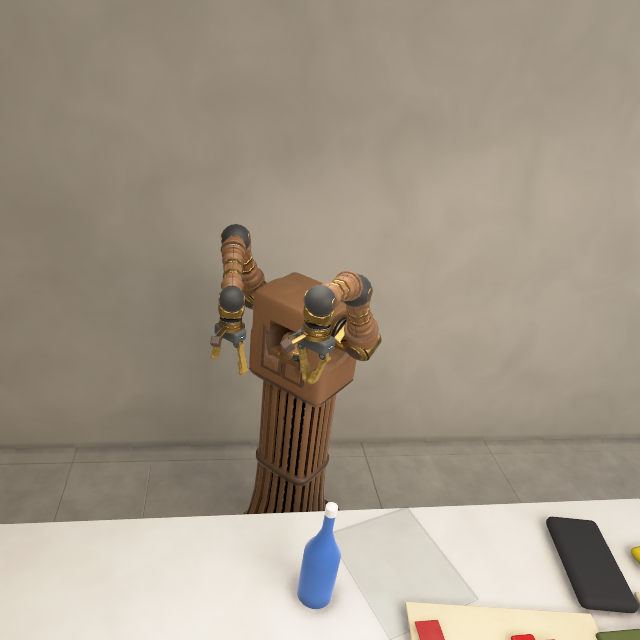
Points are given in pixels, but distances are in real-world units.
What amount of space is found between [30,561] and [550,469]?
9.233 ft

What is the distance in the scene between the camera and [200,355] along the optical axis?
288.7 centimetres

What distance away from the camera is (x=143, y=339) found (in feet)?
9.158

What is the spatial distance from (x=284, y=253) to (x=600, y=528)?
1.723 m

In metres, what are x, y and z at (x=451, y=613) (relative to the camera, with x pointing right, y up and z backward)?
(0.376, -0.840, -1.597)

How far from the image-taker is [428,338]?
10.024 feet

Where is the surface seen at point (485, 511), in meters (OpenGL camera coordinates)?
(0.589, -0.682, -1.988)

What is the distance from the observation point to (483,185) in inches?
104.91

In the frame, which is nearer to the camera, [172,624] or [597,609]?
[172,624]

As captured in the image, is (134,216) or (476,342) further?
(476,342)

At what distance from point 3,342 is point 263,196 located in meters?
1.440

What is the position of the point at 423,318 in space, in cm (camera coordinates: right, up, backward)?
(55.4, 0.8, -298.6)

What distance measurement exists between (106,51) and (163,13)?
0.869 feet

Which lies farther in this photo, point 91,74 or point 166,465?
point 166,465

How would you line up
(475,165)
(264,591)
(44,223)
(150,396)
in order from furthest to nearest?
1. (150,396)
2. (475,165)
3. (44,223)
4. (264,591)

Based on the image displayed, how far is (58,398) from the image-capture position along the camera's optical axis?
2.884 meters

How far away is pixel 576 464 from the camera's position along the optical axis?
3406 millimetres

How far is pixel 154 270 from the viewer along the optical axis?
262.2 centimetres

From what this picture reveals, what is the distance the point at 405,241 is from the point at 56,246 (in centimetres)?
161.9

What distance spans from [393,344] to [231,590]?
1.701m

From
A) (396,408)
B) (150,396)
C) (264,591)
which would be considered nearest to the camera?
(264,591)

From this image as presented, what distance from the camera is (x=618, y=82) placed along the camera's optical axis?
2.520m

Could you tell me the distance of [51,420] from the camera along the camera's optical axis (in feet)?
9.657
